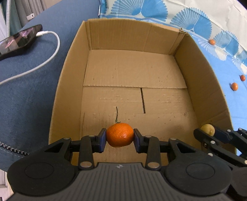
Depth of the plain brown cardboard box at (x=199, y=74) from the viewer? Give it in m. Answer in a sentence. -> The distance between the lens and the plain brown cardboard box at (x=199, y=74) is 0.218 meters.
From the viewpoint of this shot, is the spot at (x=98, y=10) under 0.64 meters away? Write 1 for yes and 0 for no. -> 1
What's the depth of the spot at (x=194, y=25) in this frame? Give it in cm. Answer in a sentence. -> Relative to the camera, the spot at (x=194, y=25) sits at a depth of 40.1 centimeters.
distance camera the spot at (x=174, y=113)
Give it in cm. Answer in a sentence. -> The camera is separated from the spot at (x=174, y=113) by 23.8 centimeters.
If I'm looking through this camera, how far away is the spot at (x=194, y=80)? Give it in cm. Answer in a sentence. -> Along the camera's viewing axis, the spot at (x=194, y=80) is 24.0 centimeters out.
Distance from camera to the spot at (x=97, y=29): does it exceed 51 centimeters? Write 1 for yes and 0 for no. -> 0
